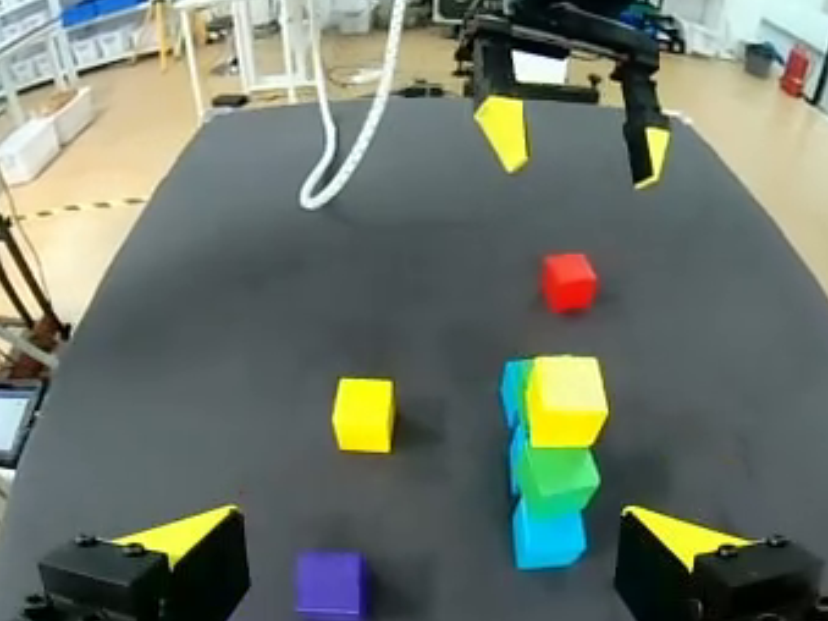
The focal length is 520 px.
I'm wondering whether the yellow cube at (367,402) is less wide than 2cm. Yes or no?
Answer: no
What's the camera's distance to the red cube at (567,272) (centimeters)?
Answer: approx. 36.4cm
